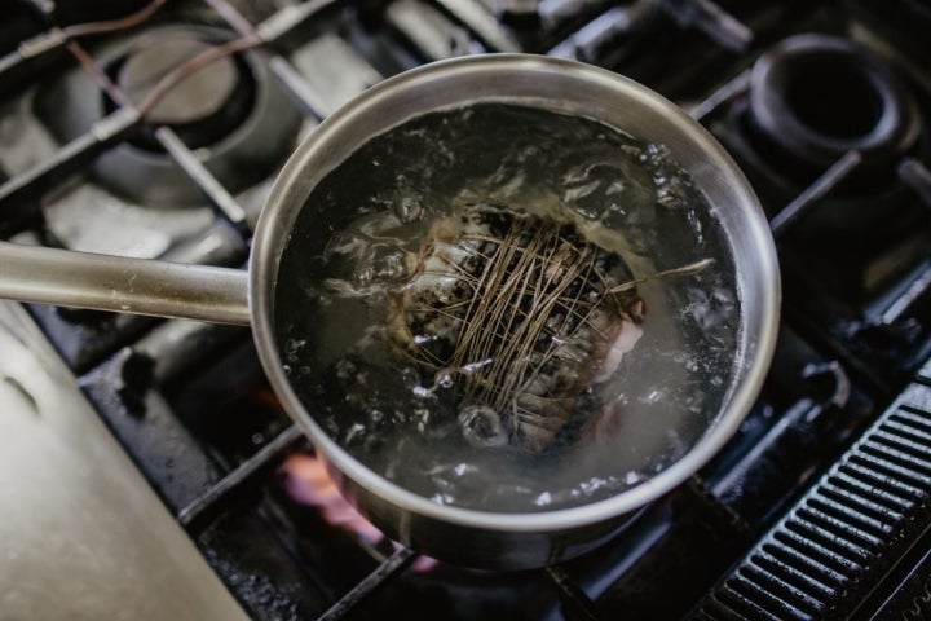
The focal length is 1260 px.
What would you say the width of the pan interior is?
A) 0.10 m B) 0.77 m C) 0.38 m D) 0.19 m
D) 0.19 m

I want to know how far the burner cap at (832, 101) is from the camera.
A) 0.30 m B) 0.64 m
B) 0.64 m

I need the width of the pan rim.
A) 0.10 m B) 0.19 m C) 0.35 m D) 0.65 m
B) 0.19 m

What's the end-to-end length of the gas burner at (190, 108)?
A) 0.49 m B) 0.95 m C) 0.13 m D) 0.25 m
C) 0.13 m

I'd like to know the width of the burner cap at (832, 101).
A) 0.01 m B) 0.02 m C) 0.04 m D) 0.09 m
D) 0.09 m

